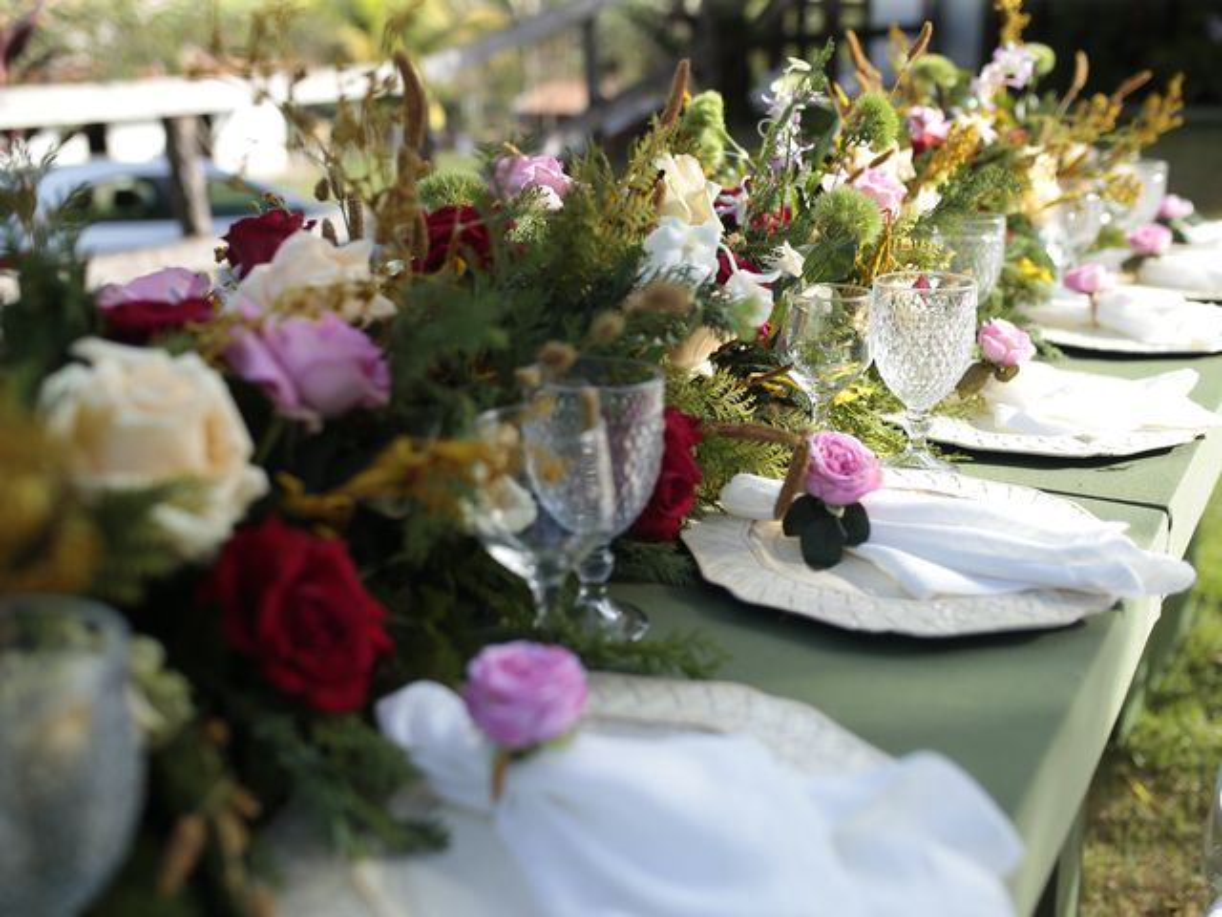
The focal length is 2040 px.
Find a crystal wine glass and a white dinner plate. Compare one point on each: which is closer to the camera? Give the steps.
Crystal wine glass: pixel (627, 469), depth ≈ 131.0 cm
White dinner plate: pixel (873, 589), depth ≈ 146.1 cm
Comparison: 131.0 < 146.1
Closer to the camera: crystal wine glass
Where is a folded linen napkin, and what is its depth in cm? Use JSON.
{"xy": [986, 545], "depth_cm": 147.9}
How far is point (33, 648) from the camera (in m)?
1.007
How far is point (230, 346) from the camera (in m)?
1.266
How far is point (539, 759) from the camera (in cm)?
115.5
